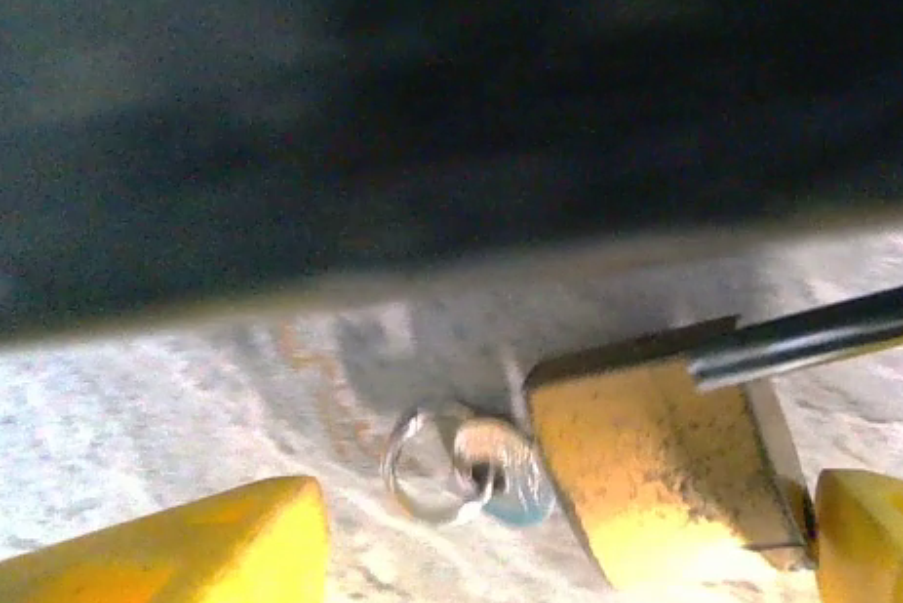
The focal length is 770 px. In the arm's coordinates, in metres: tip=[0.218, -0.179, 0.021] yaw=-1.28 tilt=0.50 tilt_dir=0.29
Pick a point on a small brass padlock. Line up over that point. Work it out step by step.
Small brass padlock: at (669, 471)
Where the gripper would land: (562, 515)
Gap right in the image ≈ 0.012 m
Gap up in the image ≈ 0.007 m
Image right, in the arm's axes = (cos(yaw), sin(yaw)) = (cos(-1.28), sin(-1.28)) = (0.287, -0.958)
Image up, in the arm's axes = (-sin(yaw), cos(yaw)) = (0.958, 0.287)
Move = gap right * image right + gap up * image up = 0.012 * (0.287, -0.958) + 0.007 * (0.958, 0.287) = (0.010, -0.009) m
Goal = tip + move = (0.218, -0.179) + (0.010, -0.009) = (0.228, -0.188) m
Distance to move = sqrt(0.010^2 + (-0.009)^2) = 0.013 m
Lined up to begin with (within 0.02 m)? 0.013 < 0.02, so yes
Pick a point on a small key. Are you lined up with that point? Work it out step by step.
Small key: at (467, 467)
Where the gripper would land: (562, 515)
Gap right in the image ≈ -0.012 m
Gap up in the image ≈ 0.004 m
Image right, in the arm's axes = (cos(yaw), sin(yaw)) = (cos(-1.28), sin(-1.28)) = (0.287, -0.958)
Image up, in the arm's axes = (-sin(yaw), cos(yaw)) = (0.958, 0.287)
Move = gap right * image right + gap up * image up = -0.012 * (0.287, -0.958) + 0.004 * (0.958, 0.287) = (0.000, 0.013) m
Goal = tip + move = (0.218, -0.179) + (0.000, 0.013) = (0.218, -0.166) m
Distance to move = sqrt(0.000^2 + 0.013^2) = 0.013 m
Lined up (within 0.02 m)? 0.013 < 0.02, so yes
